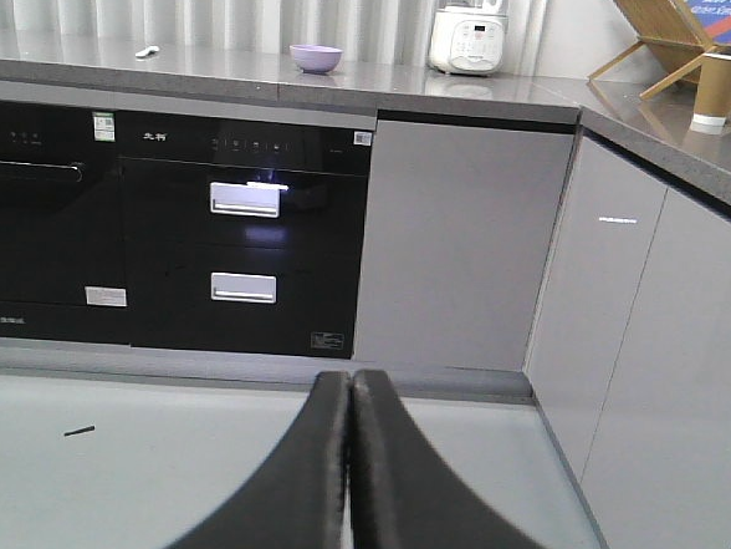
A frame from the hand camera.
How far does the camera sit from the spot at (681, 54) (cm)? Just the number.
165.8
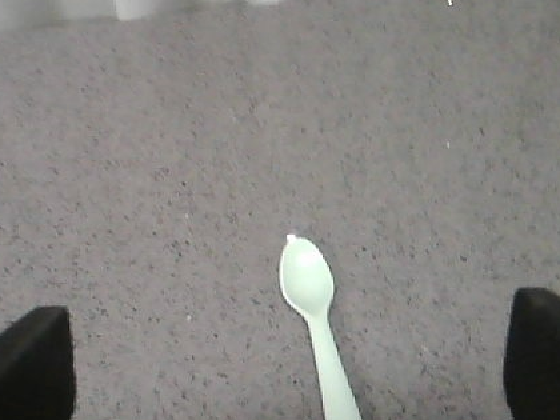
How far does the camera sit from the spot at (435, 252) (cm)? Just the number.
44.0
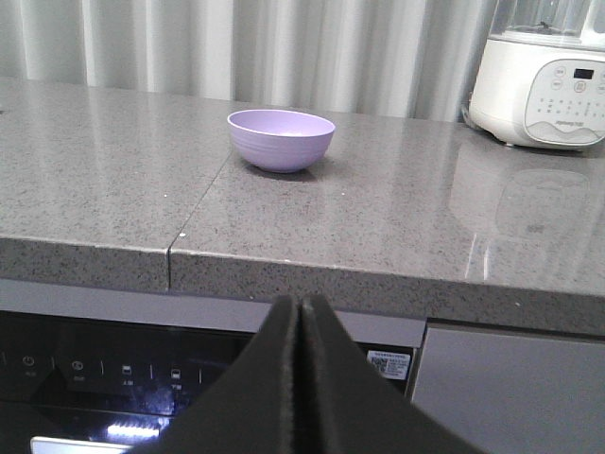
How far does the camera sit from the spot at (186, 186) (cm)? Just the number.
51.8
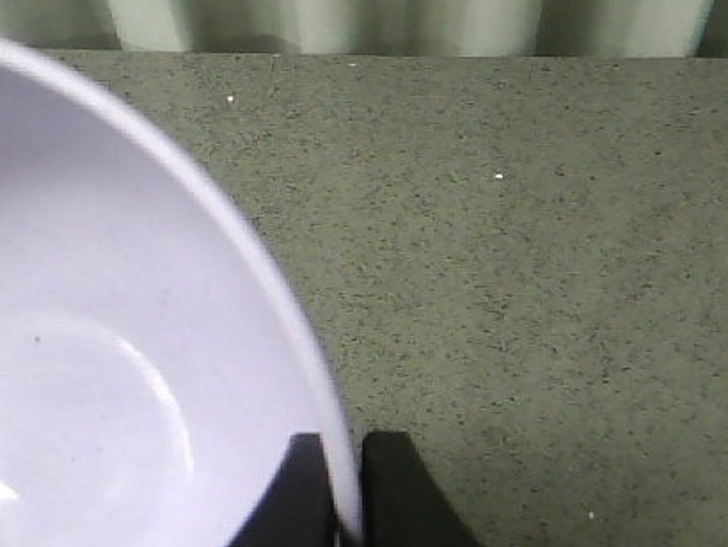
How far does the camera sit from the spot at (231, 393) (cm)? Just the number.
15.6
